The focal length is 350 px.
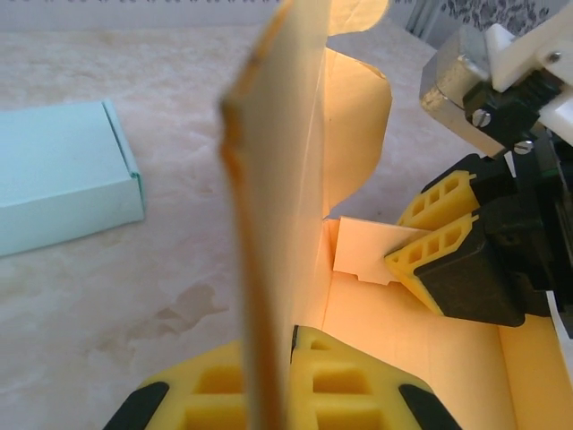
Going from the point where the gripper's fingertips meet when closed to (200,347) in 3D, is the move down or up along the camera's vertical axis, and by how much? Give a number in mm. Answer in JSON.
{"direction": "down", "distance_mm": 45}

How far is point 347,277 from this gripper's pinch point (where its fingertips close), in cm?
15.2

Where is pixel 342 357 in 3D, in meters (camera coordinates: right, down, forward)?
(0.013, 0.029, 0.073)

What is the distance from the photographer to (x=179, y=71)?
0.426 metres

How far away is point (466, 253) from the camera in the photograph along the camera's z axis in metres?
0.150

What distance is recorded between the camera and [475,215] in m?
0.158

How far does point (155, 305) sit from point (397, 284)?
6.35 inches

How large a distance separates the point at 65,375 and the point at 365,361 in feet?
0.620

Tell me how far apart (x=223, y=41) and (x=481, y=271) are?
480 mm

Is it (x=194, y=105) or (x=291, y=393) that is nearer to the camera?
(x=291, y=393)

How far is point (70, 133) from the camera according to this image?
0.258 m

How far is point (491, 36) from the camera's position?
0.415 ft

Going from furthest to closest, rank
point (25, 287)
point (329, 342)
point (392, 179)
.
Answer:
point (392, 179), point (25, 287), point (329, 342)

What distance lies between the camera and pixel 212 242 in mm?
268

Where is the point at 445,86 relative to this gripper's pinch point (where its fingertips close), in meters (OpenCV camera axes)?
(0.058, -0.081, 0.030)

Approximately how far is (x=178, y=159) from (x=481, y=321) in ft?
0.871

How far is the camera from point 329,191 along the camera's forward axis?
0.674ft

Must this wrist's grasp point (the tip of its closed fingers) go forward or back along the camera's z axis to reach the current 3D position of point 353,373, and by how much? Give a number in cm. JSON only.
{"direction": "back", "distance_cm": 2.4}

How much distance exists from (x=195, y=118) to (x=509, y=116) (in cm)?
31.1

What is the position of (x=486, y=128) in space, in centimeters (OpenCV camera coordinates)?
(7.1, -3.1, 12.1)

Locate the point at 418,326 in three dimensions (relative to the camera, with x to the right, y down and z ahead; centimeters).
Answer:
(8.7, 6.8, 22.0)

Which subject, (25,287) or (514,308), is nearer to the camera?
(514,308)

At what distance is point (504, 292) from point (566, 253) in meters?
0.030

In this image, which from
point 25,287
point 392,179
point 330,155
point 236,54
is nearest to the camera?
point 330,155

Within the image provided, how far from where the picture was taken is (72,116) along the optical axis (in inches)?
10.61

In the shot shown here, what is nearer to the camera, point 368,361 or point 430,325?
point 368,361

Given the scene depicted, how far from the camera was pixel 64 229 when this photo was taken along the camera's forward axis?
23.8cm
